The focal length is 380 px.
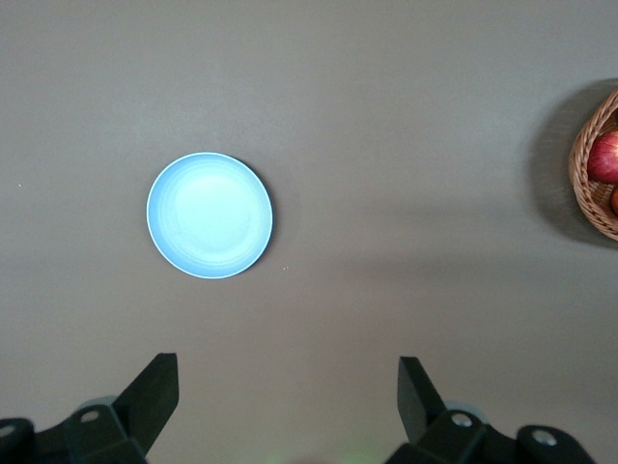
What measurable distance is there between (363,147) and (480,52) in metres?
0.219

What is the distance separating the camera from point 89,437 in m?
0.095

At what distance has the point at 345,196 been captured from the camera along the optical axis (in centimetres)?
59.6

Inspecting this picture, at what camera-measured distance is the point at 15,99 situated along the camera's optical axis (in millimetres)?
582

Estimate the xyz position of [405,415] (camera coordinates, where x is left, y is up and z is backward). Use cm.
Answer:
(-3.5, -6.7, -13.9)

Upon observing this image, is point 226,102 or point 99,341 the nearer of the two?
point 226,102

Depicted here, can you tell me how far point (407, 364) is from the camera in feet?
0.464

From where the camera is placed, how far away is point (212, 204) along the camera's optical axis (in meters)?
0.598

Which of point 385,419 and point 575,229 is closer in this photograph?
point 575,229

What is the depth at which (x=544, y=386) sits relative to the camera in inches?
25.39

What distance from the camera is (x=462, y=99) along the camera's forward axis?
564mm

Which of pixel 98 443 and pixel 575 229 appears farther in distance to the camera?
pixel 575 229

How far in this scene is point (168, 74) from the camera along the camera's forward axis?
22.40 inches

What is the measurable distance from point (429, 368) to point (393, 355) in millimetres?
67

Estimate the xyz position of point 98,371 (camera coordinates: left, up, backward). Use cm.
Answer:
(38.4, -24.3, -66.6)

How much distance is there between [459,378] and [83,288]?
0.667 meters

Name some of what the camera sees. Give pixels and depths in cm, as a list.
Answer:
- blue plate (210, 216): 60.2 cm

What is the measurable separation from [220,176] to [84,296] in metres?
0.321
